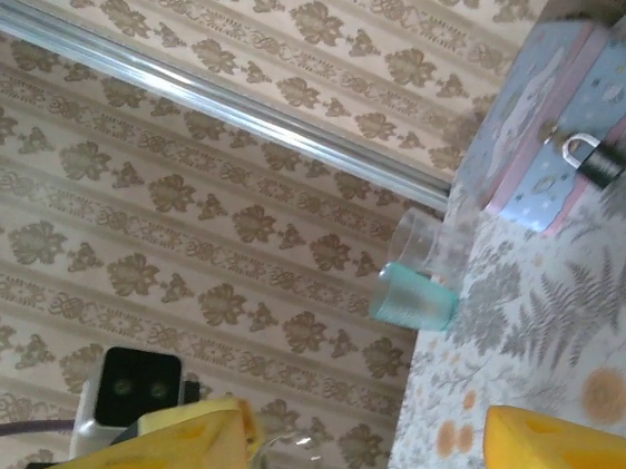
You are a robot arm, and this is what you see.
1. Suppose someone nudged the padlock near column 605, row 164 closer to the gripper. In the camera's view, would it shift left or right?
left
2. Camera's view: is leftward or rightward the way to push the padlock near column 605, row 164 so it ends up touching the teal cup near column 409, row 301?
leftward
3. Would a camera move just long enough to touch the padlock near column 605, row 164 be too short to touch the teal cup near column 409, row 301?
yes
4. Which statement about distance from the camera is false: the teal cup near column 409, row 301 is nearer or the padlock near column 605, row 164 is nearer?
the teal cup is nearer
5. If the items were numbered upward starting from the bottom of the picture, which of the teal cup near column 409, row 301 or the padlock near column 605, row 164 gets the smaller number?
the teal cup
